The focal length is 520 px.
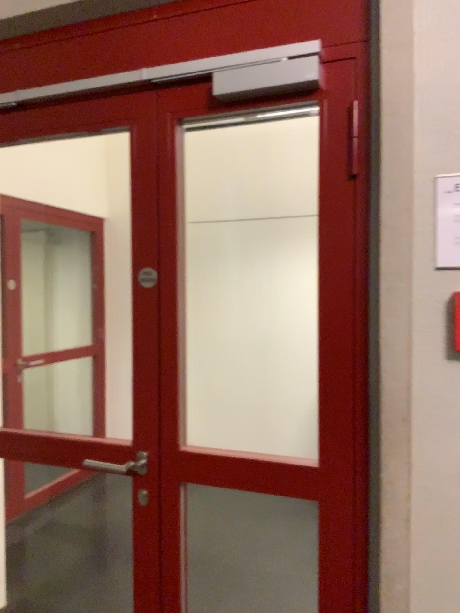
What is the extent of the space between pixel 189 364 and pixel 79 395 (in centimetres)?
103

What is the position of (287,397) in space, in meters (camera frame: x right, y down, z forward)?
(0.47, 0.79, 4.16)

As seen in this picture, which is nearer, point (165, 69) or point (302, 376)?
point (165, 69)

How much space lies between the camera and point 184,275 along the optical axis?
4.38m

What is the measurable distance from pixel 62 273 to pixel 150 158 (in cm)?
366

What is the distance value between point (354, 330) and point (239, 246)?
304 centimetres

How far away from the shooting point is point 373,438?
1.23 meters

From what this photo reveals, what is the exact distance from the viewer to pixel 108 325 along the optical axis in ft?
14.6

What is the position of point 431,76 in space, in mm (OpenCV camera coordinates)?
(472, -521, 1202)

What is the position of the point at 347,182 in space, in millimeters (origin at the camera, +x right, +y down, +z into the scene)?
(298, -297, 1298)

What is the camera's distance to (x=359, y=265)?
128 cm

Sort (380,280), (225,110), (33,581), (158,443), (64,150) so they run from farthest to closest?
1. (64,150)
2. (33,581)
3. (158,443)
4. (225,110)
5. (380,280)

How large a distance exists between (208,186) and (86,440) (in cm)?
309

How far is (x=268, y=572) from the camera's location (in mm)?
2828

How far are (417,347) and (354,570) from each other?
595mm

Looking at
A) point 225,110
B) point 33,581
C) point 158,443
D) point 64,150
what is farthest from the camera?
point 64,150

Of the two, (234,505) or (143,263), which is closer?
(143,263)

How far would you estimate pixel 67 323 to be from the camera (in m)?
4.89

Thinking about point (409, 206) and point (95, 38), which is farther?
point (95, 38)

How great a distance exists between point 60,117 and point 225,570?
2.45 metres

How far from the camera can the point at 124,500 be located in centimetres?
377

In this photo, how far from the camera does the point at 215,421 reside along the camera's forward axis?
14.3 feet

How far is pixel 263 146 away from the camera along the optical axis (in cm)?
417
